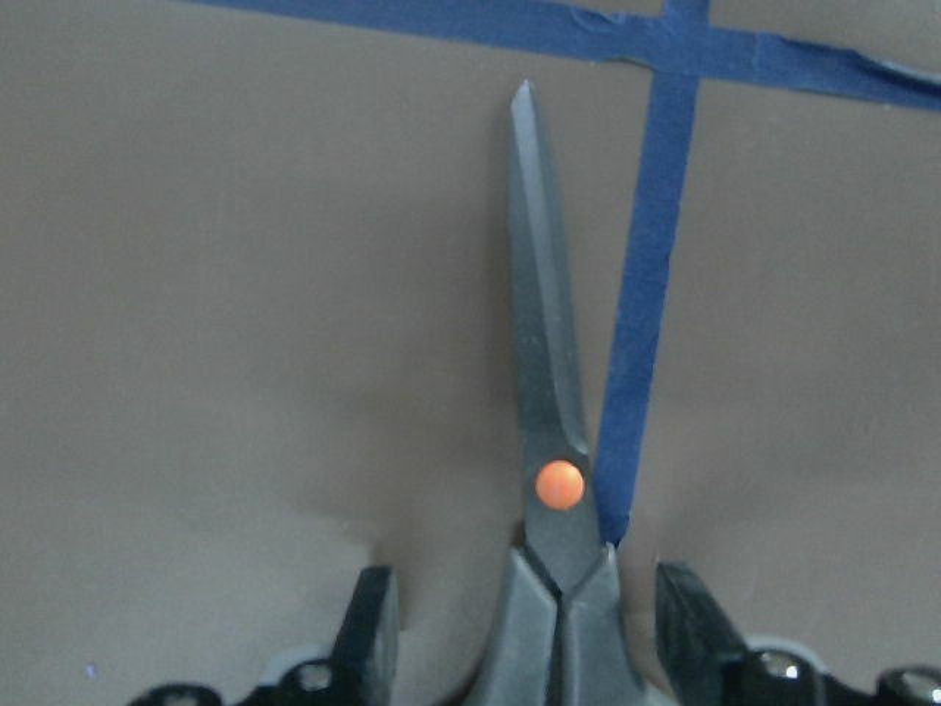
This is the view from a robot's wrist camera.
Along its own axes, the gripper should go toward the scissors at (556,647) by 0.2 inches right and 0.1 inches down.
